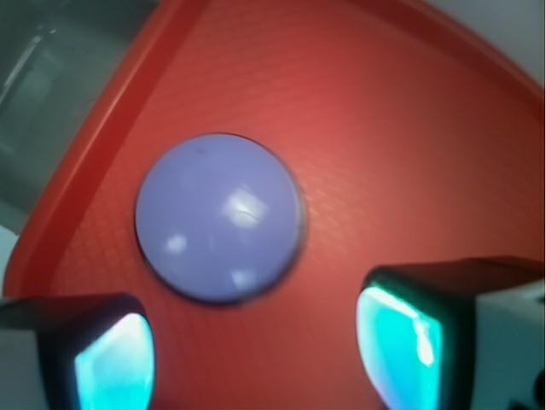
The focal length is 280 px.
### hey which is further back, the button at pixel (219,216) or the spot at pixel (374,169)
Farther: the spot at pixel (374,169)

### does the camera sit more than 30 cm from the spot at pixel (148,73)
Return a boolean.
False

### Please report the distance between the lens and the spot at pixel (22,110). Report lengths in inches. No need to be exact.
Maybe 8 in.

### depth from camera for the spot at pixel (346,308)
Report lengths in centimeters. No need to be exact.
The depth is 15 cm.

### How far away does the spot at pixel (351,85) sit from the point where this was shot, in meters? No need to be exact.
The depth is 0.17 m.

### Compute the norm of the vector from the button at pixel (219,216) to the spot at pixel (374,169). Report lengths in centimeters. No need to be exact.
Approximately 10 cm.

